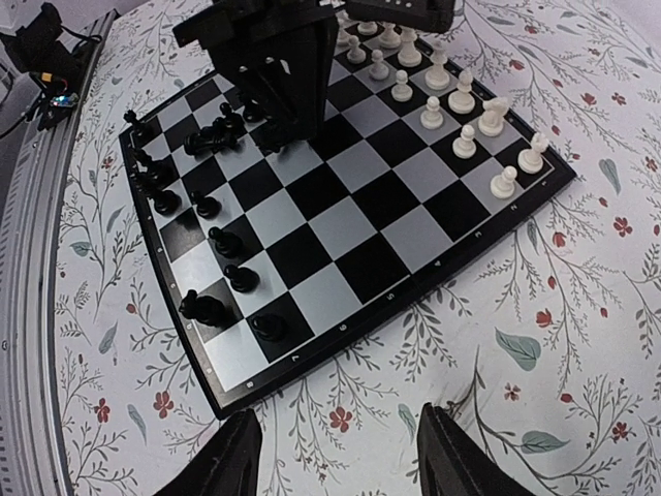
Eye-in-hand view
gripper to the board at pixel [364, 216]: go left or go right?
Right
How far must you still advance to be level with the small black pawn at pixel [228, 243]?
13.5 centimetres
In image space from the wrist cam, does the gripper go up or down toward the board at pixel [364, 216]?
Up
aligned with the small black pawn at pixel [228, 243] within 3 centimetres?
No
